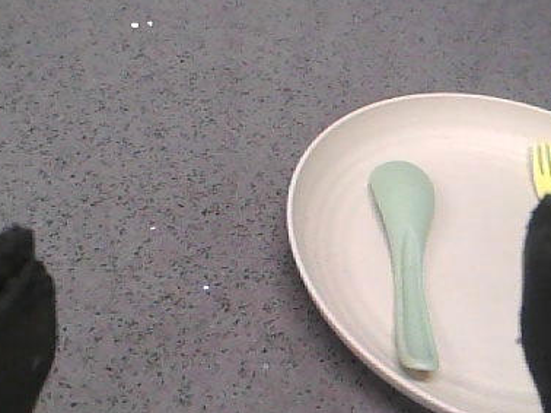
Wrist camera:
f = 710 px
the point at (467, 327) depth: 35 centimeters
the point at (112, 334) depth: 34 centimeters
the point at (426, 161) depth: 43 centimeters
the point at (362, 330) depth: 34 centimeters
the point at (6, 272) depth: 9 centimeters
the point at (436, 43) depth: 55 centimeters
depth of the point at (209, 253): 38 centimeters
3D distance between the point at (209, 253) and the point at (436, 43): 28 centimeters
